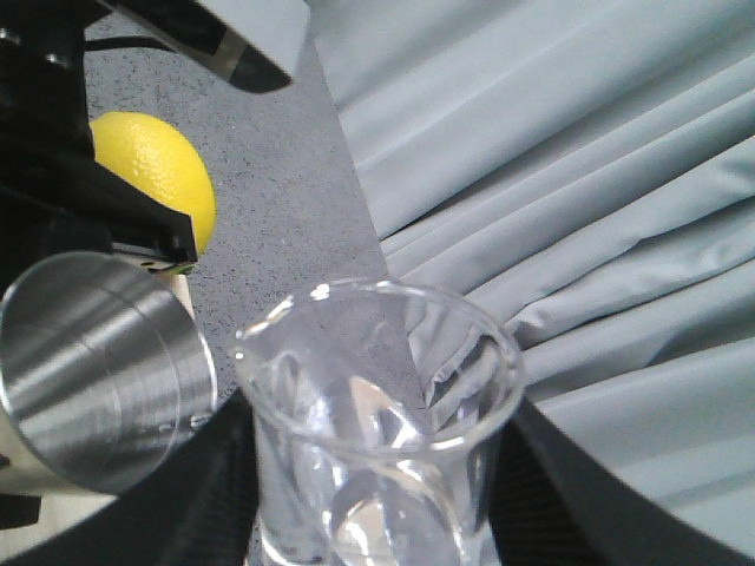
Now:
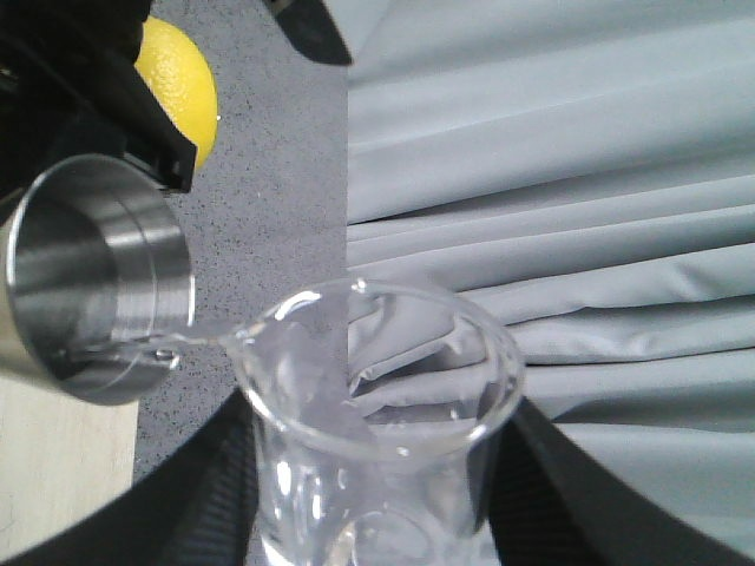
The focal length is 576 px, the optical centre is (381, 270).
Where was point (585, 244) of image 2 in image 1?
[619, 177]
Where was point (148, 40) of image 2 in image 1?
[120, 135]
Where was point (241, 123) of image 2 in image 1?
[244, 181]
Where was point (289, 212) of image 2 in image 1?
[318, 248]
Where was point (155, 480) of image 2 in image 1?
on the gripper
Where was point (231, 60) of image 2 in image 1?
[216, 126]
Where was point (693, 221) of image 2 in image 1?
[721, 115]
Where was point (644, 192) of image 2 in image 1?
[661, 104]
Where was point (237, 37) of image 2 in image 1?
[214, 103]
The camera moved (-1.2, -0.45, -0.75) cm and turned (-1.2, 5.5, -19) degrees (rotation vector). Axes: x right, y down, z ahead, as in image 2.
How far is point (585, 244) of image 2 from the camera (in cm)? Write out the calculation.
Same point in image 1: (619, 177)
Lens distortion: small
Corrected for the turn = (619, 177) rotated by (1.2, -5.5, 19) degrees = (576, 239)
Parallax in x = 576 - 585 = -9 px, too small to triangulate
Estimated depth ≈ 57.0 cm
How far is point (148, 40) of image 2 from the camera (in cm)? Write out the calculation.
Same point in image 1: (120, 135)
Lens distortion: small
Corrected for the turn = (120, 135) rotated by (1.2, -5.5, 19) degrees = (114, 25)
Parallax in x = 114 - 148 = -34 px
Pixels from centre = 114 - 381 = -267 px
Depth = (focal length · move right - pixels from centre · move ahead) / parallax = (576 · (-1.2) - (-267) · (-0.75)) / (-34) = (-691.2 - 200.25) / (-34) = -891.45 / (-34) = 26.2 cm
